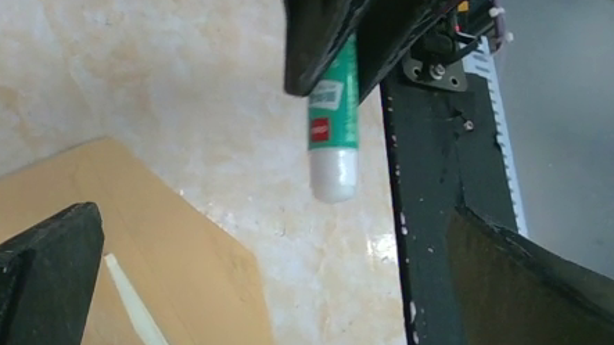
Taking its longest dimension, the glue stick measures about 5.2 cm.
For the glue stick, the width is 1.8 cm.
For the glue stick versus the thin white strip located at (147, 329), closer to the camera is the glue stick.
